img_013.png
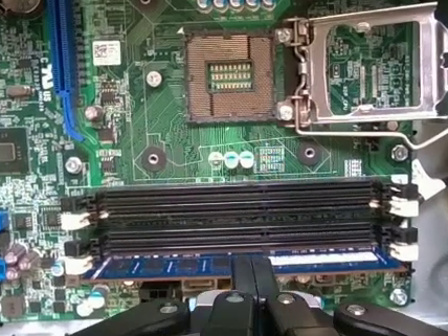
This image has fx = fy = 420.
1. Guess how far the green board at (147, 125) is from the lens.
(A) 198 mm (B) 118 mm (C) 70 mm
(A) 198 mm
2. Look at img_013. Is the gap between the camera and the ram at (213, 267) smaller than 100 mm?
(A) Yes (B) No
(B) No
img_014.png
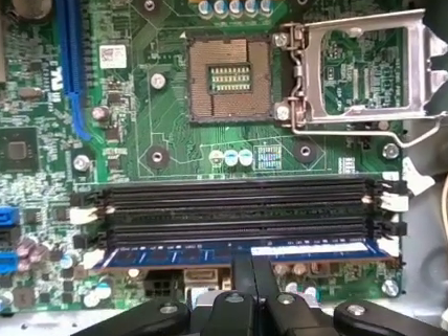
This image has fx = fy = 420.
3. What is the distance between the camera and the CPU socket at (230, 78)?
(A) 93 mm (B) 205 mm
(B) 205 mm
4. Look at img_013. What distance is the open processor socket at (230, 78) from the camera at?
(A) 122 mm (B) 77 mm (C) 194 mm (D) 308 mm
(C) 194 mm
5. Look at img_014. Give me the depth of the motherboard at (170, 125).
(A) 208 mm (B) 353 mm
(A) 208 mm
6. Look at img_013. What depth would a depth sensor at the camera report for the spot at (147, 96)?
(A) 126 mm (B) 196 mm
(B) 196 mm
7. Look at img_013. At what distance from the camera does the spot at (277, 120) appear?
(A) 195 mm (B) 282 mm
(A) 195 mm
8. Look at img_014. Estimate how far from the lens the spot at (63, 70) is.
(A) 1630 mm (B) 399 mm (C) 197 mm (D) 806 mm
(C) 197 mm
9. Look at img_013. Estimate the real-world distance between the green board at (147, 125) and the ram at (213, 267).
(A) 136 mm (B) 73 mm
(B) 73 mm
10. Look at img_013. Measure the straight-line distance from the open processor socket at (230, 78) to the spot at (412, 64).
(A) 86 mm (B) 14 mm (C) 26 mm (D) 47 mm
(A) 86 mm
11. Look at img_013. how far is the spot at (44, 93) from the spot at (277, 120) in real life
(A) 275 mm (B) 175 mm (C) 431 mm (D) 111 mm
(D) 111 mm
